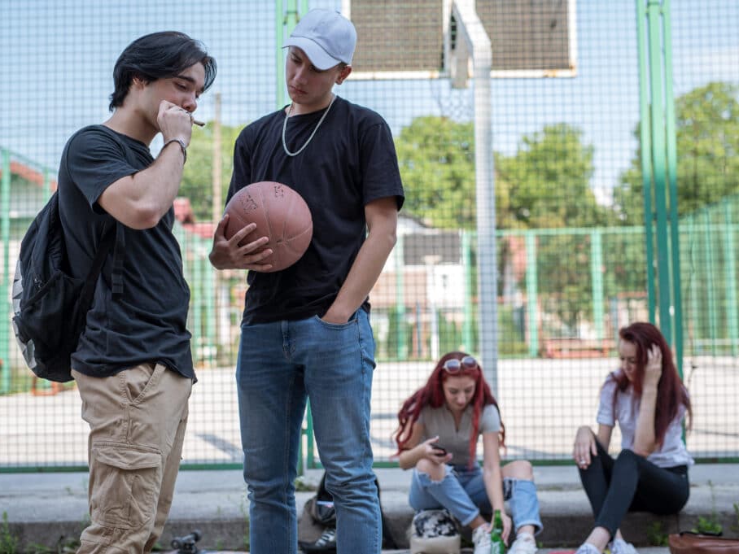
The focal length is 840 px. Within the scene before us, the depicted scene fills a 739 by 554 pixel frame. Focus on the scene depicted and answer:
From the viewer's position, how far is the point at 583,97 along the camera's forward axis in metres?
5.85

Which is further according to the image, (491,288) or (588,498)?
(491,288)

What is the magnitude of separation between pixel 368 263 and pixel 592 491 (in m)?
2.27

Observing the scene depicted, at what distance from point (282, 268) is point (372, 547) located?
3.10 feet

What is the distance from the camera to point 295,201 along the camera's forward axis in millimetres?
2724

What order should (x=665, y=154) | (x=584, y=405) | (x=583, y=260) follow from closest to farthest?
(x=665, y=154)
(x=584, y=405)
(x=583, y=260)

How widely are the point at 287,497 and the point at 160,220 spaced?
40.7 inches

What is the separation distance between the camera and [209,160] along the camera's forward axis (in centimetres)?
2388

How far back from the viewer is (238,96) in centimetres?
569

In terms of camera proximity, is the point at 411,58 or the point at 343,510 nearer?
the point at 343,510

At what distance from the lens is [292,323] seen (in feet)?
8.95

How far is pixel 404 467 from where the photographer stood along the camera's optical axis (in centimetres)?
439

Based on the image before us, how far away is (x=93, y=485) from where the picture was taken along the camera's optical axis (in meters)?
2.37

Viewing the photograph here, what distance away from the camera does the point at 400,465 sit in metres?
4.45

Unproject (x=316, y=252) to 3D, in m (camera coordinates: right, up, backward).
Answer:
(-0.18, 0.08, -2.78)

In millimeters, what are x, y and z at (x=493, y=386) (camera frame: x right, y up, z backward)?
(822, -722, -5555)

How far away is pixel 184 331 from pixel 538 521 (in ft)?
7.93

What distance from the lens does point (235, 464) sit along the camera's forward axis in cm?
544

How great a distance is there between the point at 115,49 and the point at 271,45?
1.09 meters

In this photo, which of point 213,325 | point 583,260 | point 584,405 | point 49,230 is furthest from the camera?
point 583,260

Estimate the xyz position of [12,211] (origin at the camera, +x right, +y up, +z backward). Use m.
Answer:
(-4.30, 0.78, -10.23)

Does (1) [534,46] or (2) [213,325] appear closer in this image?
(1) [534,46]

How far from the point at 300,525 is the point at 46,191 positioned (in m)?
5.93
